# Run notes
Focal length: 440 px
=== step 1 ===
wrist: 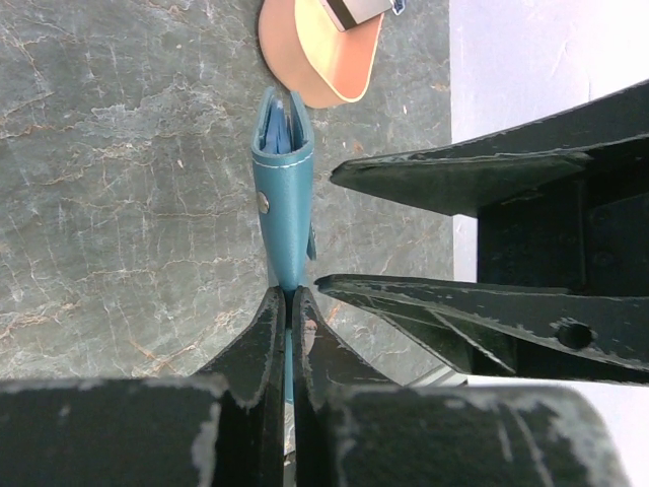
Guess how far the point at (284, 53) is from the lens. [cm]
31.5 cm
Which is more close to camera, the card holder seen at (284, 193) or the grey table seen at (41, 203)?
The card holder
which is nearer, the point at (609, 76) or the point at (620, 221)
The point at (620, 221)
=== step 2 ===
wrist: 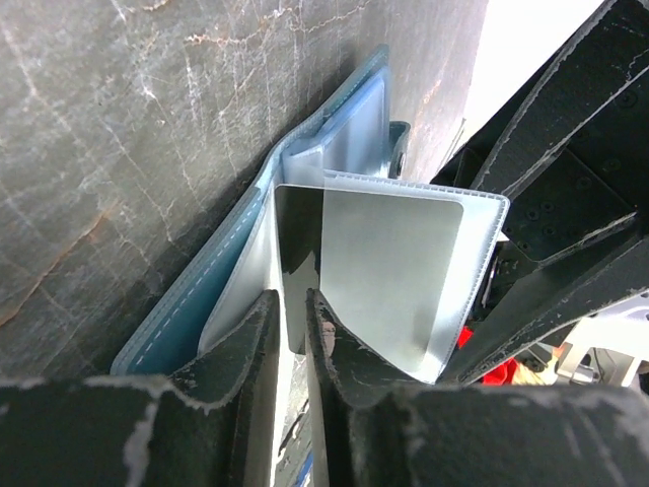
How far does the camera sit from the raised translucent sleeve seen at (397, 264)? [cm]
13.5 cm
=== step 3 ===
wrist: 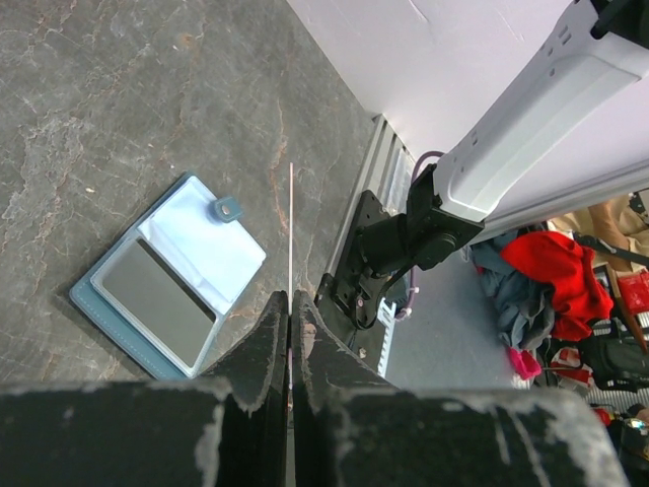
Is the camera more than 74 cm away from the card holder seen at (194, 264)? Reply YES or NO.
NO
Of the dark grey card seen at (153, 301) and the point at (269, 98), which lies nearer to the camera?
The dark grey card seen at (153, 301)
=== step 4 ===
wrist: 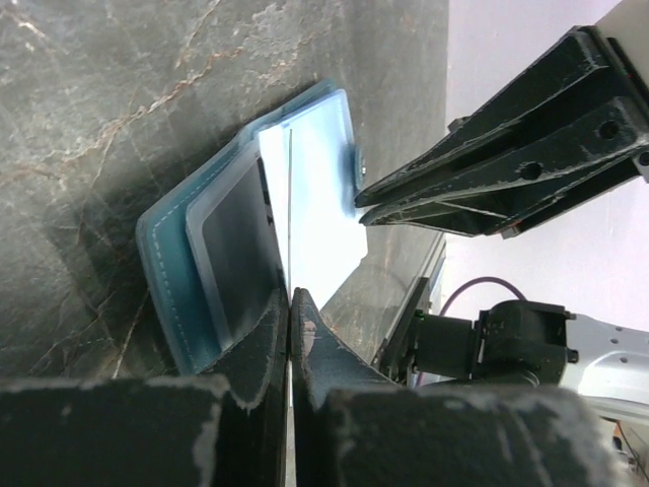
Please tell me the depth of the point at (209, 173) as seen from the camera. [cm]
12.8 cm
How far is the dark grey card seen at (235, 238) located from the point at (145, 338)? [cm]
4.1 cm
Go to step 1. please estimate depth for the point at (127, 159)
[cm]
24.5 cm
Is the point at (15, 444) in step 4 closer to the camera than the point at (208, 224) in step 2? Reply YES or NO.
YES
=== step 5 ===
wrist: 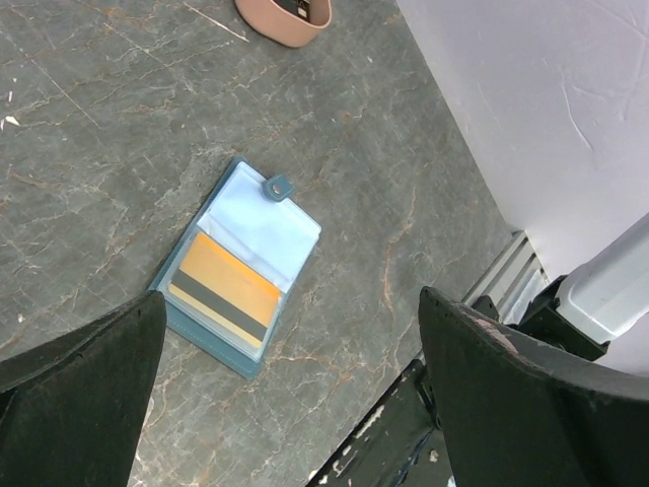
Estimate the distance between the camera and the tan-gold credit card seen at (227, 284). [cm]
33.1 cm
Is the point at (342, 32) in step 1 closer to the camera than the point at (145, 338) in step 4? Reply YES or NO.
NO
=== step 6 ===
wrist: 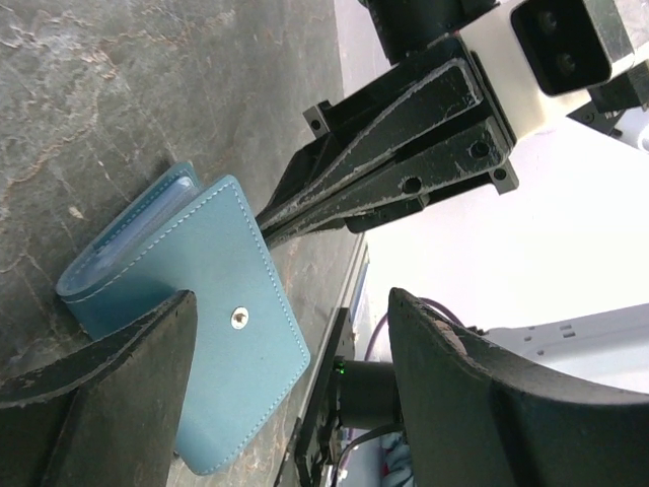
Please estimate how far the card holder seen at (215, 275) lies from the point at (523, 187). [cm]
54.8 cm
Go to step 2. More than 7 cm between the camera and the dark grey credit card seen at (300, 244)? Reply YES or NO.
YES
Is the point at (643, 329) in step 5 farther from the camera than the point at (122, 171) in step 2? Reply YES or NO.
YES
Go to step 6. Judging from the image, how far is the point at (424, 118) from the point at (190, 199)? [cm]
10.6 cm
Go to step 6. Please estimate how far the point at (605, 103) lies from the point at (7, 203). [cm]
21.4 cm
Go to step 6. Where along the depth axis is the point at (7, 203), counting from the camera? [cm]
10.9 cm
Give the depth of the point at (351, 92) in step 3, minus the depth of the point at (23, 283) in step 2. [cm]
63.1 cm
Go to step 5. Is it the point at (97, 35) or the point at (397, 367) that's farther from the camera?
The point at (397, 367)
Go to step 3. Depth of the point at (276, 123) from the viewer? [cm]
50.5 cm
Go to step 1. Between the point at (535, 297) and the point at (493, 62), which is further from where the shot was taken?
The point at (493, 62)
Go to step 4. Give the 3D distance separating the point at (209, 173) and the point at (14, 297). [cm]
6.0 cm
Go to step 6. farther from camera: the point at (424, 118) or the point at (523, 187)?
The point at (523, 187)
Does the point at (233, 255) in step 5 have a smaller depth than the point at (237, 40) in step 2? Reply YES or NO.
NO
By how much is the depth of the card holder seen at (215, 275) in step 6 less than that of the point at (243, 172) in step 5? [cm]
20.8 cm
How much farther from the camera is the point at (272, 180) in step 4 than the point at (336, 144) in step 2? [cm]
2.9 cm
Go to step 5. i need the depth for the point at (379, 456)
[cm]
39.9 cm
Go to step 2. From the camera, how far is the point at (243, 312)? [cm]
12.3 cm
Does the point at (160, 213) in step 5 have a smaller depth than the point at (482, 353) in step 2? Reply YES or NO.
NO
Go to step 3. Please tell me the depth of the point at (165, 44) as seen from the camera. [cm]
40.3 cm
